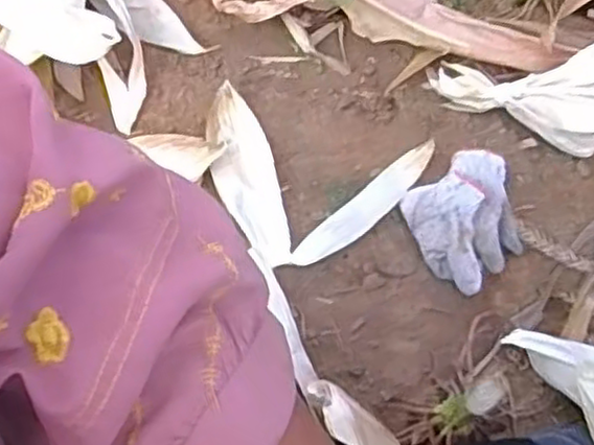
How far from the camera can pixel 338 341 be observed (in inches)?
33.47

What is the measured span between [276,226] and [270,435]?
643 millimetres

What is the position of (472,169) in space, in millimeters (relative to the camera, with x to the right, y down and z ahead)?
(209, -63, 892)

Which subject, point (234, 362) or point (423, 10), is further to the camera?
point (423, 10)

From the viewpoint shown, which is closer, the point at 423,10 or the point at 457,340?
the point at 457,340

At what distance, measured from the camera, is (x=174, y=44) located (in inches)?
39.87

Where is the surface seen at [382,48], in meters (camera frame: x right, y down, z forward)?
(0.115, -0.234, 1.007)

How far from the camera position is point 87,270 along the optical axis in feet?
0.80

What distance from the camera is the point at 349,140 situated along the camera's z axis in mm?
956

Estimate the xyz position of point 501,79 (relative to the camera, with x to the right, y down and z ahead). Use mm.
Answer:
(268, -187, 979)

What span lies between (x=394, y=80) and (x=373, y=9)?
0.315ft

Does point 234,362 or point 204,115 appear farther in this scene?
point 204,115

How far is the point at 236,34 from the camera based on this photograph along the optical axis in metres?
1.02

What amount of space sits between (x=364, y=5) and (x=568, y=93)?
282mm

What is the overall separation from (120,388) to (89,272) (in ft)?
0.13

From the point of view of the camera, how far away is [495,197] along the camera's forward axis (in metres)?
0.86

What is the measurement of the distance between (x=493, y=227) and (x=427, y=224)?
76mm

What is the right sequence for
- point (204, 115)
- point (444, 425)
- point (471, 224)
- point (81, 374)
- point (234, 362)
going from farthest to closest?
point (204, 115) → point (471, 224) → point (444, 425) → point (234, 362) → point (81, 374)

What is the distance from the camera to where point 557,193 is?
0.91 meters

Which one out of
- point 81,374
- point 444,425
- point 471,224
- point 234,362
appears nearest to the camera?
point 81,374

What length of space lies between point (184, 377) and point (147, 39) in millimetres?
838

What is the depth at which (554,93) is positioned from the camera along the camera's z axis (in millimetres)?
921

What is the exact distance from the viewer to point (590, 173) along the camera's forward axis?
93.2 centimetres
